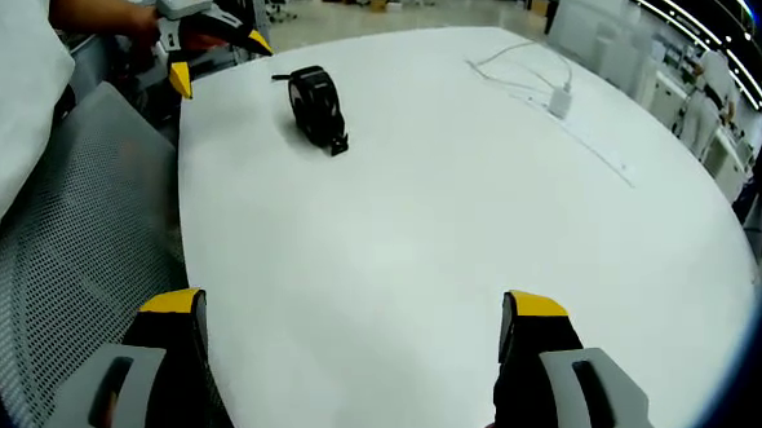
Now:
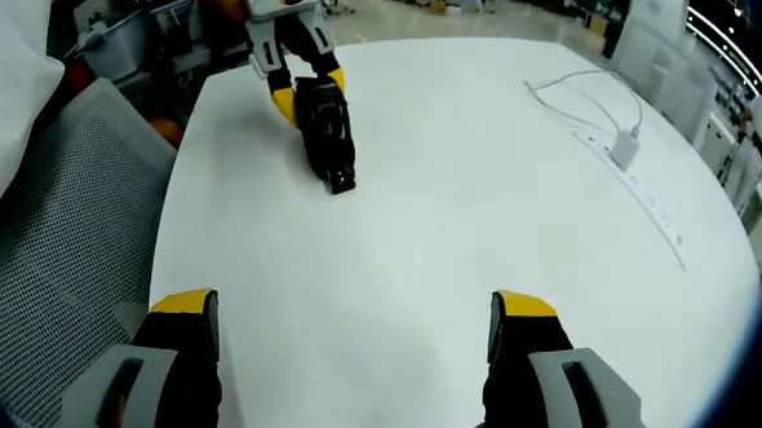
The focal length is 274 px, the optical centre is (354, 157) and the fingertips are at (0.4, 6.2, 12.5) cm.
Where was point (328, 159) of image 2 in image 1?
[324, 129]
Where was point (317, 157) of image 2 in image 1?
[314, 129]
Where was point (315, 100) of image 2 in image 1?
[310, 82]
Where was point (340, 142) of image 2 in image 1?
[331, 118]
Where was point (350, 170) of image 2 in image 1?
[343, 136]
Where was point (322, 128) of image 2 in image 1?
[321, 103]
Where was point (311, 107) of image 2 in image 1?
[309, 88]
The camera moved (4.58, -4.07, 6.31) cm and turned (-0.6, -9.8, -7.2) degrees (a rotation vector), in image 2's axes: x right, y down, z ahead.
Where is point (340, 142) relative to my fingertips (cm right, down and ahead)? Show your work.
In image 1: (331, 118)
Lens distortion: small
Corrected for the turn = (331, 118) rotated by (0.6, 9.8, 7.2) degrees = (383, 115)
Disparity in x = 383 - 340 = 43 px
Pixels from centre = 383 - 354 = 29 px
Depth = (focal length * move right - pixels from centre * move ahead) / disparity = (274 * 4.58 - 29 * 6.31) / 43 = (1254.92 - 182.99) / 43 = 1071.93 / 43 = 24.9 cm
Right of the camera = (x - centre x) * depth / focal length = (340 - 354) * 24.9 / 274 = -1.3 cm
Down from the camera = (y - centre y) * depth / focal length = (142 - 157) * 24.9 / 274 = -1.4 cm
From the fingertips = (right, down, depth) - fingertips = (-1.3, -1.4, 24.9) - (0.4, 6.2, 12.5) = (-1.7, -7.6, 12.4) cm
Between the fingers? no
